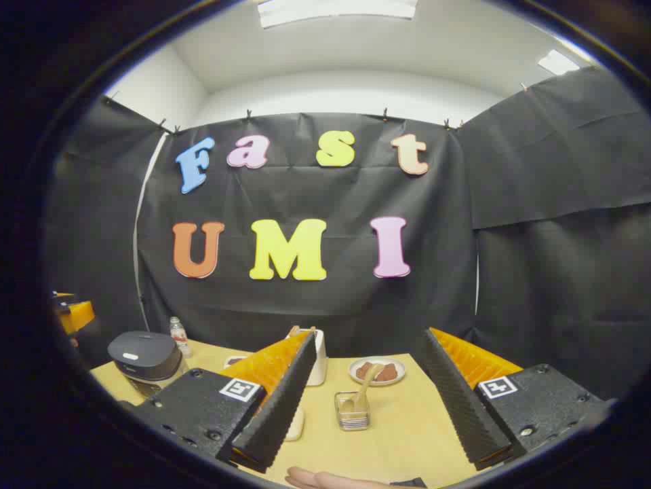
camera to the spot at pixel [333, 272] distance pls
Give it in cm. 96.0 cm
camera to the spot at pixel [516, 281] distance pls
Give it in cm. 63.6 cm
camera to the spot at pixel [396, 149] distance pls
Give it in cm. 103.0 cm
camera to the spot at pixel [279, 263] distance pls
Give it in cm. 96.7 cm
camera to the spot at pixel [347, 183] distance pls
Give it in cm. 102.0 cm
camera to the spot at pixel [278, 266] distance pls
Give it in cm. 96.5 cm
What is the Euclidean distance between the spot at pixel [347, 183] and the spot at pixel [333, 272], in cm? 49.1 cm
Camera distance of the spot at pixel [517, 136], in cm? 56.2 cm
